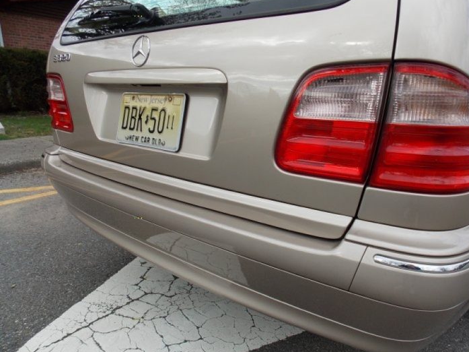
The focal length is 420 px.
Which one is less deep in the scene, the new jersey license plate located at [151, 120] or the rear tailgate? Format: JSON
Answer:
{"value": "rear tailgate"}
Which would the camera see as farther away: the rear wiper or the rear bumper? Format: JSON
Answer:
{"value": "rear wiper"}
